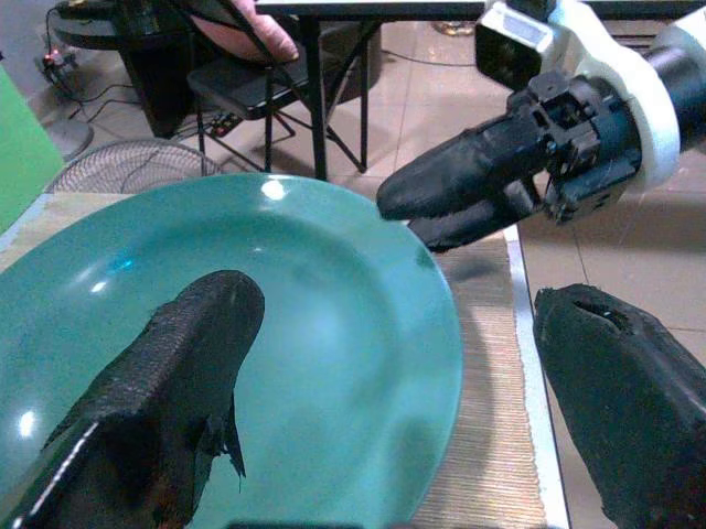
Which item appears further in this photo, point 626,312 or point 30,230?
point 30,230

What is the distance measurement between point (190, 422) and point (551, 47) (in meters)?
0.19

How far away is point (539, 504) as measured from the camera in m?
0.17

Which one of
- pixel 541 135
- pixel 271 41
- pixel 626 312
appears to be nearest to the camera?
pixel 626 312

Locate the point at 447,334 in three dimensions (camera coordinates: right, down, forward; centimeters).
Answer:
(3.6, 2.8, 17.8)

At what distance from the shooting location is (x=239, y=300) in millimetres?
90

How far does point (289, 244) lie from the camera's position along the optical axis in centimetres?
23.4

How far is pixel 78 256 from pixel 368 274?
145 millimetres

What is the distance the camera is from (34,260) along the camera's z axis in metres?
0.21

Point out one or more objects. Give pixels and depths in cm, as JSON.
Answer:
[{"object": "woven mat", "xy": [487, 364], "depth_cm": 20.3}]

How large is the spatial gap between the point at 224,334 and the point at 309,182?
0.17 meters

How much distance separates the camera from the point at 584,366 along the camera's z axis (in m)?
0.08

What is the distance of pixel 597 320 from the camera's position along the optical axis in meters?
0.08

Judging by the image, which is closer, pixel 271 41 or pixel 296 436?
pixel 296 436

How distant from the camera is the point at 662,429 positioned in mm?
63

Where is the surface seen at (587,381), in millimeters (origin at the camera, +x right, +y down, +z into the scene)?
(42, 21, 81)

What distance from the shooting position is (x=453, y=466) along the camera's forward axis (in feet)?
0.57

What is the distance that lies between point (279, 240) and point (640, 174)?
0.16 m
